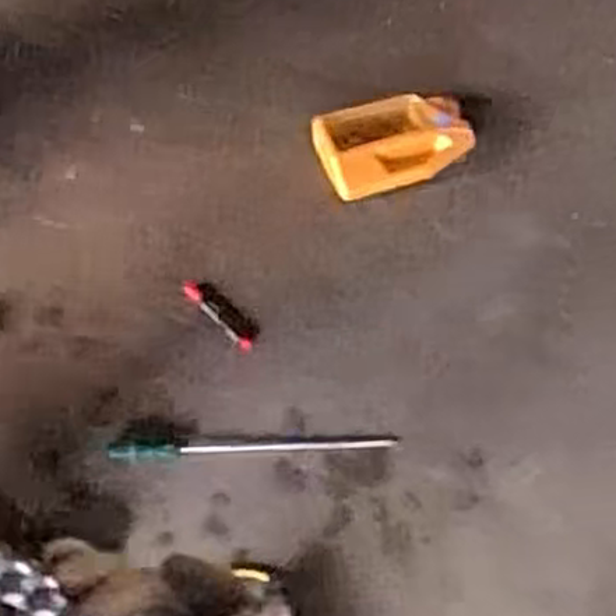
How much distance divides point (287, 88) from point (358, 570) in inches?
36.04

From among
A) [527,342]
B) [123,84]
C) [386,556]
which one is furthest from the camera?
[123,84]

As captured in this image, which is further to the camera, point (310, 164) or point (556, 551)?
point (310, 164)

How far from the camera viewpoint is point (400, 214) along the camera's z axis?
1612 millimetres

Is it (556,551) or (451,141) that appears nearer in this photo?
(556,551)

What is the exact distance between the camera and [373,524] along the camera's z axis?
1369 millimetres

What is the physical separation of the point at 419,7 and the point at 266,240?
526 mm

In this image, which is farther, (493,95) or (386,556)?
(493,95)

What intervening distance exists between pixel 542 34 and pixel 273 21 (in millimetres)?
485

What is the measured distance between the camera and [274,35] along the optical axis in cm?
185.9

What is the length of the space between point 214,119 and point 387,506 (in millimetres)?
720

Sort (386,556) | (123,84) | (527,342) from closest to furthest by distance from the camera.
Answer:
(386,556) < (527,342) < (123,84)

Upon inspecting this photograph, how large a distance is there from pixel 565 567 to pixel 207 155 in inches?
33.22

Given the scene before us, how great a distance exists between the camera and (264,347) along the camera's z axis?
155.4cm

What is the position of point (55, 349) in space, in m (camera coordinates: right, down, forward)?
(-0.370, 0.060, 1.565)

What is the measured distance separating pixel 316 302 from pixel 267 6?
0.575 metres

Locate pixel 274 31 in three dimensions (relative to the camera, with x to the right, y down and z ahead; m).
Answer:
(-0.061, -0.500, 1.857)

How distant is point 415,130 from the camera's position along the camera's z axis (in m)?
1.639

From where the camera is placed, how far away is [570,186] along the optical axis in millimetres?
1631

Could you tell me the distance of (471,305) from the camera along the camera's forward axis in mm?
1608

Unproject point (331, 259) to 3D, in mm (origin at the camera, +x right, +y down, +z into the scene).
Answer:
(38, -78, 1645)

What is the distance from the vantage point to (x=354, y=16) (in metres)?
1.883

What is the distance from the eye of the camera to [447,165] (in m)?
1.591
